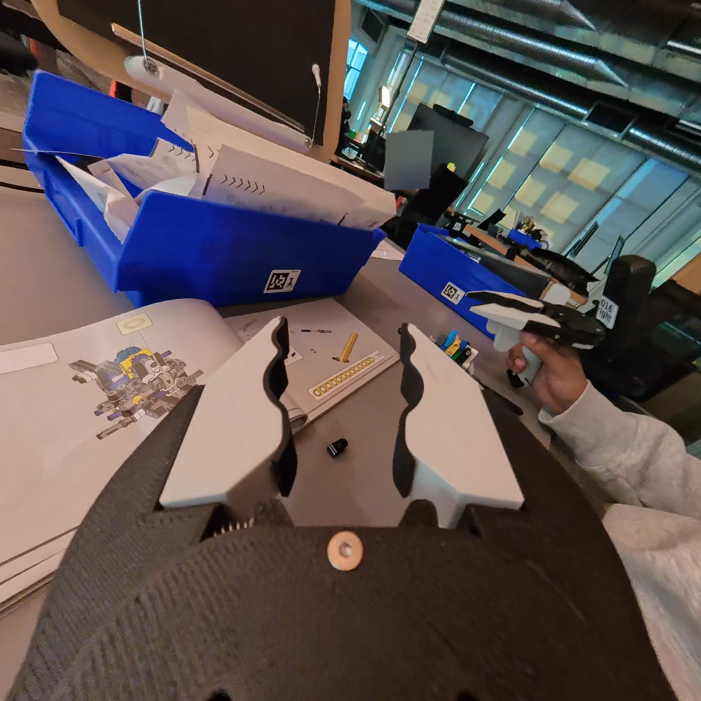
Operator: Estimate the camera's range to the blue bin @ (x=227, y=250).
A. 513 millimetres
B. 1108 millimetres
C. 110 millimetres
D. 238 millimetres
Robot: D
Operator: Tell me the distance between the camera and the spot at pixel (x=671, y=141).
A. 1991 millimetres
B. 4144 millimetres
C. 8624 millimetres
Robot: B
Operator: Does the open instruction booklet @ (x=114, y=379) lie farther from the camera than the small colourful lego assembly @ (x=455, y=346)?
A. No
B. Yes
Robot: A
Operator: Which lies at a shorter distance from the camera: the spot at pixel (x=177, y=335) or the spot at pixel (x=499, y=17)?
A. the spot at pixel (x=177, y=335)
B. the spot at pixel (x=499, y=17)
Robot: A
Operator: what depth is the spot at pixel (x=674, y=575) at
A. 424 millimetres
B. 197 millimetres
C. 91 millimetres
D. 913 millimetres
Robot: B
